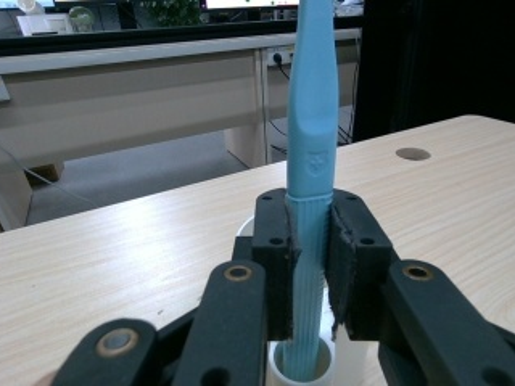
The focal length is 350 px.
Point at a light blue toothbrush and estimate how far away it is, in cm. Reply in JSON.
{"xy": [314, 121], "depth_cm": 8.4}
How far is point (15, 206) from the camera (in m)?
1.557
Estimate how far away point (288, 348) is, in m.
0.105
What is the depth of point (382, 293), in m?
0.076
